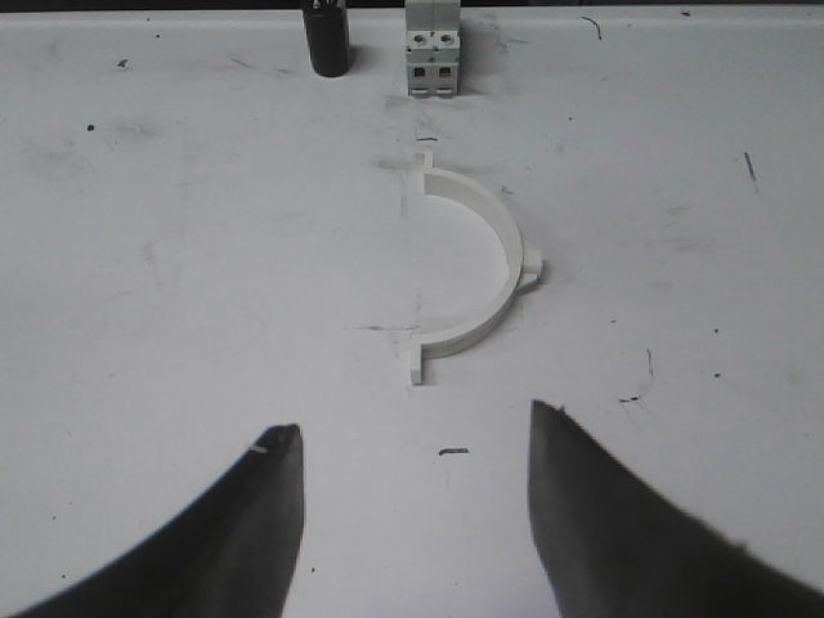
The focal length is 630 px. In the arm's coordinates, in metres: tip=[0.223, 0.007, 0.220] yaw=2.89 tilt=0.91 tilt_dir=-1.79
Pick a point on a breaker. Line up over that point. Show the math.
Breaker: pixel (439, 26)
Going straight down, the gripper lands at: (441, 601)
Offset right in the image ≈ 0.012 m
Offset up in the image ≈ 0.336 m
Image right, in the arm's axes = (cos(yaw), sin(yaw)) = (cos(2.89), sin(2.89)) = (-0.969, 0.249)
Image up, in the arm's axes = (-sin(yaw), cos(yaw)) = (-0.249, -0.969)
Move = offset right × image right + offset up × image up = 0.012 × (-0.969, 0.249) + 0.336 × (-0.249, -0.969) = (-0.095, -0.323) m
New position = tip + move = (0.223, 0.007) + (-0.095, -0.323) = (0.128, -0.316) m
Distance to move = √((-0.095)² + (-0.323)²) = 0.337 m
Lined up before moving (within 0.02 m)? 0.337 ≥ 0.02, so no
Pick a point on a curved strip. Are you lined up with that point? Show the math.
Curved strip: pixel (430, 344)
Going straight down, the gripper lands at: (441, 601)
Offset right in the image ≈ -0.001 m
Offset up in the image ≈ 0.124 m
Image right, in the arm's axes = (cos(yaw), sin(yaw)) = (cos(2.89), sin(2.89)) = (-0.969, 0.249)
Image up, in the arm's axes = (-sin(yaw), cos(yaw)) = (-0.249, -0.969)
Move = offset right × image right + offset up × image up = -0.001 × (-0.969, 0.249) + 0.124 × (-0.249, -0.969) = (-0.030, -0.120) m
New position = tip + move = (0.223, 0.007) + (-0.030, -0.120) = (0.193, -0.113) m
Distance to move = √((-0.030)² + (-0.120)²) = 0.124 m
Lined up (within 0.02 m)? 0.124 ≥ 0.02, so no
